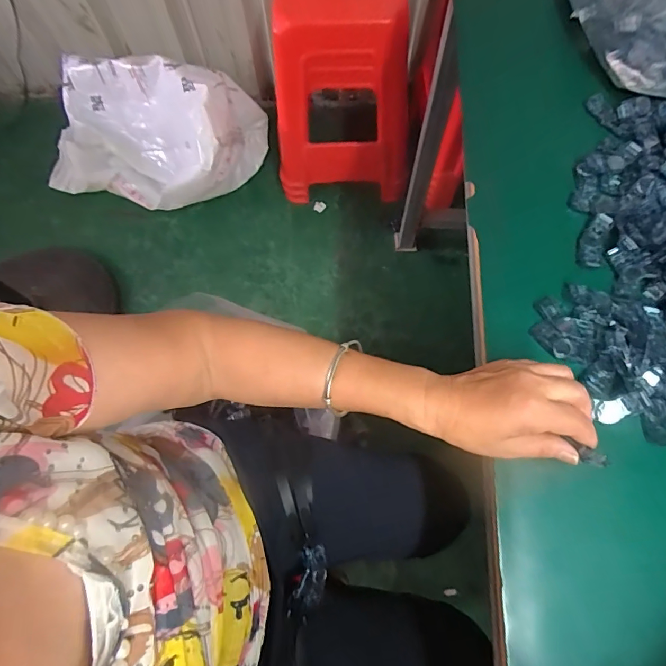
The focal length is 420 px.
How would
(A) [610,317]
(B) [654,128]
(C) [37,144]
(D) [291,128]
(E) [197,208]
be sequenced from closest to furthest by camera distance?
(A) [610,317] → (B) [654,128] → (D) [291,128] → (E) [197,208] → (C) [37,144]

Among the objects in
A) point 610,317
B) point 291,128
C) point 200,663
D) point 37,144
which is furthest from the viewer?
point 37,144

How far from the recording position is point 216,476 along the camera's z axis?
1.448 feet

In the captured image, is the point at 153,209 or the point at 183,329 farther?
the point at 153,209

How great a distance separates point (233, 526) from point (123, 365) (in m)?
0.210

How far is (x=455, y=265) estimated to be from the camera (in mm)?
1223

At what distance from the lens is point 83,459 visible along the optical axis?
10.19 inches

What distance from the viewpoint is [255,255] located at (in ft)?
4.202

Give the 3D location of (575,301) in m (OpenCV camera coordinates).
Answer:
(0.228, -0.029, 0.396)

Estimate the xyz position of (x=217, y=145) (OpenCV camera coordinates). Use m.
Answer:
(-0.282, -0.458, 1.063)

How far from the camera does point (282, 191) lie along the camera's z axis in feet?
4.308

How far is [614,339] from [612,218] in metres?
0.129

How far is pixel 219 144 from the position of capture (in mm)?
1069

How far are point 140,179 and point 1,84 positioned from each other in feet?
2.449

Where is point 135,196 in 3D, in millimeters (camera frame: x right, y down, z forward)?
(-613, -422, 1350)

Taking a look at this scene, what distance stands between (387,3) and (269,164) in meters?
0.593

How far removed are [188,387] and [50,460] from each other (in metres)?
0.107

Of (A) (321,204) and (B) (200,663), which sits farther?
(A) (321,204)

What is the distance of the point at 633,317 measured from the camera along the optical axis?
0.366 meters

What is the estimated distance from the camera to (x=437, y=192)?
3.766 feet

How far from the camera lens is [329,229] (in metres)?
1.264

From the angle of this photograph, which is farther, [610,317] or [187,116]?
[187,116]

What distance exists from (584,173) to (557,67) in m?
0.400
